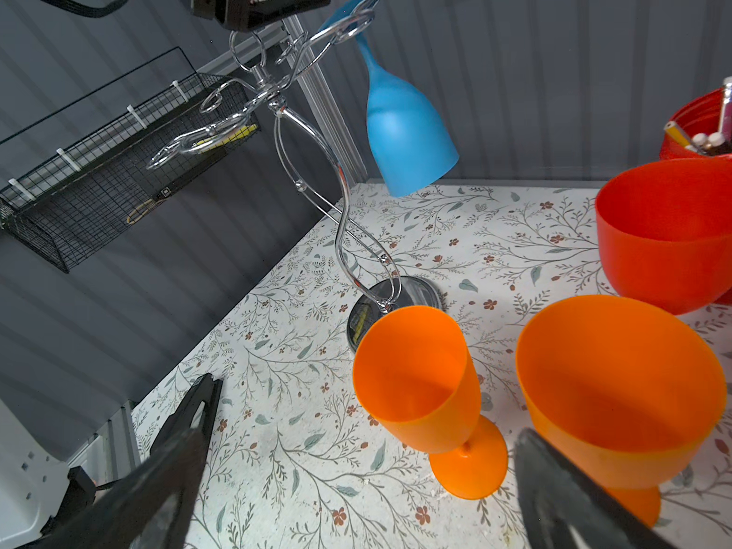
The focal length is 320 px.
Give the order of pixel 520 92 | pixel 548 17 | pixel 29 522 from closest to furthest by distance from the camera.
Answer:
pixel 29 522 → pixel 548 17 → pixel 520 92

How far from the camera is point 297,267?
2.301 ft

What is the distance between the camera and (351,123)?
2.603ft

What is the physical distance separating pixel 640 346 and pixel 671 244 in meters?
0.060

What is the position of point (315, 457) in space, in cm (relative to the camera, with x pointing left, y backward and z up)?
(6.2, -38.3, -20.6)

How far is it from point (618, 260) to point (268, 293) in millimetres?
601

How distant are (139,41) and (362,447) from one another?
71.2 cm

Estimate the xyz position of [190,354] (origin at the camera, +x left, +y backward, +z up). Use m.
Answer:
(0.369, -0.657, -0.156)

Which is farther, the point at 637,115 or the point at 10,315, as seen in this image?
the point at 10,315

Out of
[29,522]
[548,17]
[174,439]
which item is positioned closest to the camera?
[174,439]

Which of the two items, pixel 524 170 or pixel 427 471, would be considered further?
pixel 524 170

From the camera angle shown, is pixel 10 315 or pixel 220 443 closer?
pixel 220 443

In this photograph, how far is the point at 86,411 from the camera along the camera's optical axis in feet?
1.975

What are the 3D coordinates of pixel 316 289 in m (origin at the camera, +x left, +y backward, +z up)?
(0.099, -0.615, -0.026)

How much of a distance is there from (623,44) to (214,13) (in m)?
0.462

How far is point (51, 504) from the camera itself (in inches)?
12.10

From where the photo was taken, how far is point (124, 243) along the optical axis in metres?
0.584

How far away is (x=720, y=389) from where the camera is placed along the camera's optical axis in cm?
14.1

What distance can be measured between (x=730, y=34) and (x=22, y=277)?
3.232 feet

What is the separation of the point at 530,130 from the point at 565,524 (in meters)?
0.570

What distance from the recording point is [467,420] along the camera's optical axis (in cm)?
21.2

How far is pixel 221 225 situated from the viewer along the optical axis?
693 mm

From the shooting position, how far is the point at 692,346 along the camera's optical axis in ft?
0.519
